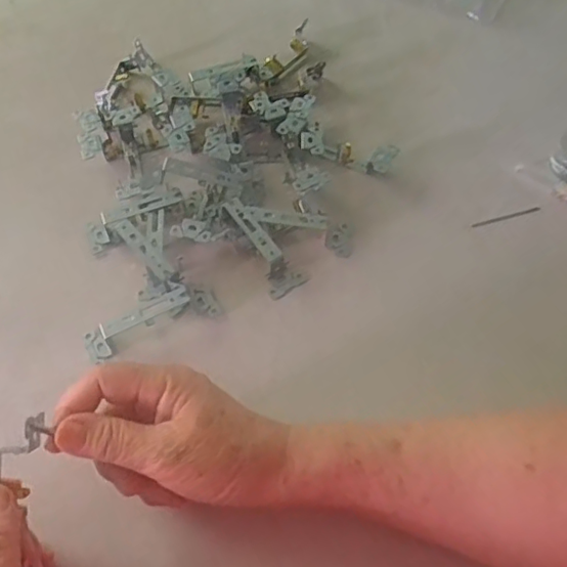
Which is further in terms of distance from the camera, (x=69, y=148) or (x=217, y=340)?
(x=69, y=148)

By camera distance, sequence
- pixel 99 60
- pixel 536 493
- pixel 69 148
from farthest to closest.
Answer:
1. pixel 99 60
2. pixel 69 148
3. pixel 536 493

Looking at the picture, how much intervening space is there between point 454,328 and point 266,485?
0.196m

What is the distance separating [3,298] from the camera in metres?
0.469

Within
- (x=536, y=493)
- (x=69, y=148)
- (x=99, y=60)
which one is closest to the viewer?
(x=536, y=493)

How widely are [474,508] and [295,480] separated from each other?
0.097m

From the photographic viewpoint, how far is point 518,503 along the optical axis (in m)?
0.336

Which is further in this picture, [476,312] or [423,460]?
[476,312]

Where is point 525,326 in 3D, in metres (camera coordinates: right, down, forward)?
(0.178, 0.031, 0.457)

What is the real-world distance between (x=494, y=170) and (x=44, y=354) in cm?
40.9

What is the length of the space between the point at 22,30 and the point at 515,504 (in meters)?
0.665

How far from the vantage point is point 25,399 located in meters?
0.429

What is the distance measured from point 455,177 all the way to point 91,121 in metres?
0.337

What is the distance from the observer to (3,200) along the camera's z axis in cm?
51.0

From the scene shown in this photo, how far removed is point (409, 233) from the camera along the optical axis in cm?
49.3

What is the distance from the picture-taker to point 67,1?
66.7cm

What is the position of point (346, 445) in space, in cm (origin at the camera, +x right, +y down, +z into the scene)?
(3.5, 9.1, 34.7)

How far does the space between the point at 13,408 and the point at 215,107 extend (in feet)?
1.030

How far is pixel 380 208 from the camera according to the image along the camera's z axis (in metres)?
0.506

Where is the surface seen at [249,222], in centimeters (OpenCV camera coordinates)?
(-2.8, -5.0, 47.5)

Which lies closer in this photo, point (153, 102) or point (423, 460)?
point (423, 460)

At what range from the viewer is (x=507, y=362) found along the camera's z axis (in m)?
0.437

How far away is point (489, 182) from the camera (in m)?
0.519
